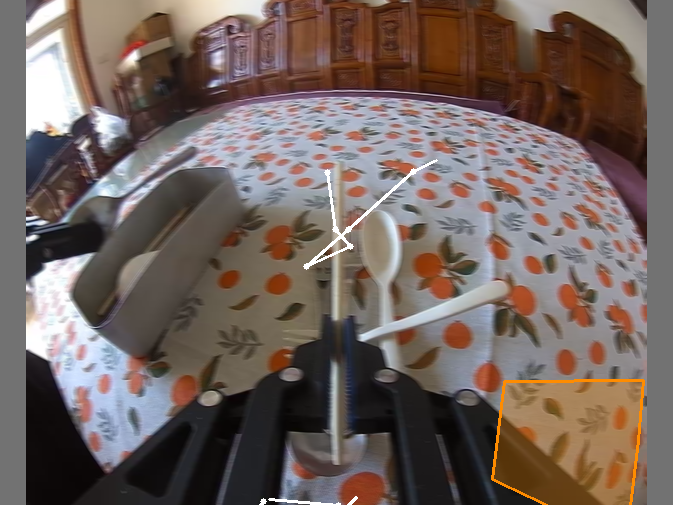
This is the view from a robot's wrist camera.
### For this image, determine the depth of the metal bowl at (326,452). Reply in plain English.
Around 10.4 cm.

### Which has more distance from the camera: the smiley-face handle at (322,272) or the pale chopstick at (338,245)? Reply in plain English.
The farther one is the smiley-face handle.

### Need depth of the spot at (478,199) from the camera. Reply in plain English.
25.2 cm from the camera.

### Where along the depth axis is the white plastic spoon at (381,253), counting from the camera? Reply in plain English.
The camera is 20.6 cm from the white plastic spoon at (381,253).

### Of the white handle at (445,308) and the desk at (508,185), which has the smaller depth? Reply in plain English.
The white handle is closest.

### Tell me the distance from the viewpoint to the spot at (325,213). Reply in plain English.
26.1 cm.

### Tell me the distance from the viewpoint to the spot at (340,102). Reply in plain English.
I'd say 55.6 cm.

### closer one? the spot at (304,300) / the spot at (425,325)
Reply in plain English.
The spot at (425,325) is closer to the camera.

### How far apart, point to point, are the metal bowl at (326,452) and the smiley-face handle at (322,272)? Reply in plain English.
Somewhere around 13.5 cm.

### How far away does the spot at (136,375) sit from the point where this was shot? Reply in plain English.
15.5 cm or so.

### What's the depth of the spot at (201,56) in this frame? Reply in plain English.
The depth is 128.8 cm.

